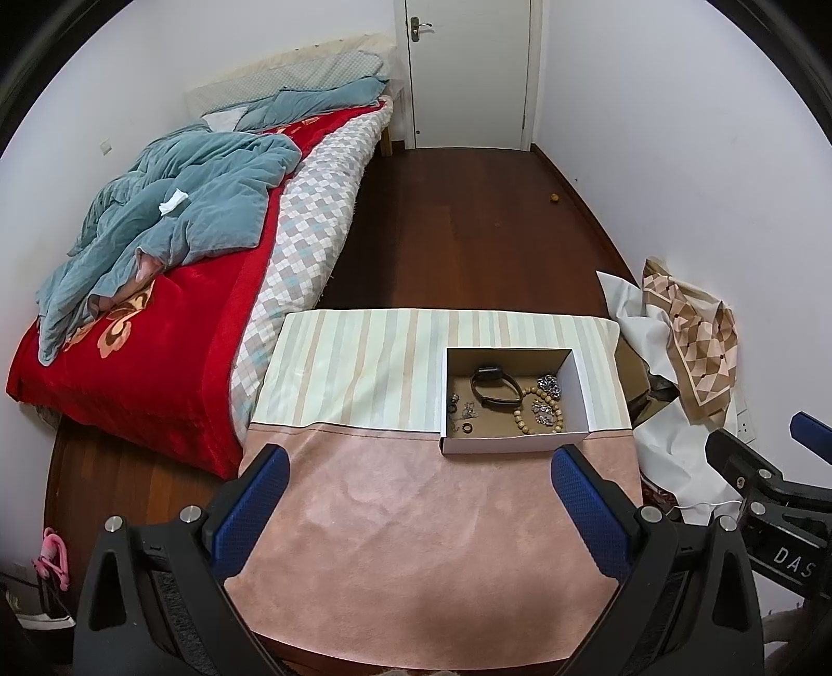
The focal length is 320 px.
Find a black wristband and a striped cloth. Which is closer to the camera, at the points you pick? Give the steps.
Black wristband: at (486, 374), depth ≈ 42.6 cm
Striped cloth: at (342, 367), depth ≈ 47.8 cm
Comparison: 42.6 < 47.8
Closer to the camera: black wristband
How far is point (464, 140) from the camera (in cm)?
193.6
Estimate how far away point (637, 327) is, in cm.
75.0
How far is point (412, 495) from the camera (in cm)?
36.9
